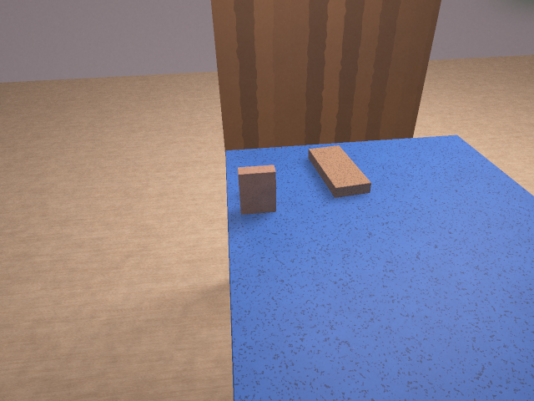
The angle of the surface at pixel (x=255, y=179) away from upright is 0°.
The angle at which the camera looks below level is 34°.
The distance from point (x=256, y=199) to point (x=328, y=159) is 29.1 centimetres.
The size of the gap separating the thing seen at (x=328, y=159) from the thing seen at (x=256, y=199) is 15.7 centimetres.
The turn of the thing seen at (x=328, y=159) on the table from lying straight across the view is 78°.
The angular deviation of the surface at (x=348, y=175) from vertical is 90°.
